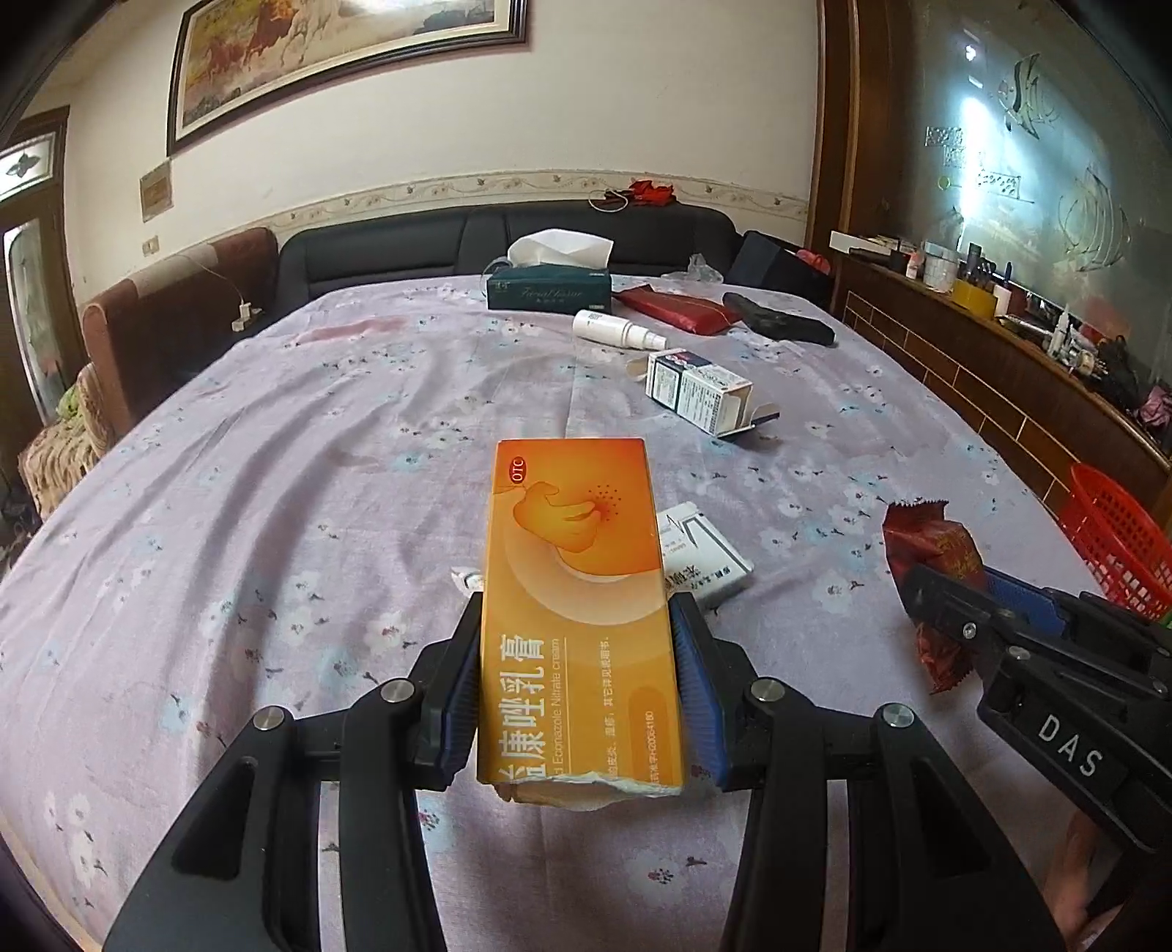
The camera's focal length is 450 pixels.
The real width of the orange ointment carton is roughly 4cm.
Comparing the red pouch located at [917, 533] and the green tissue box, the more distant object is the green tissue box.
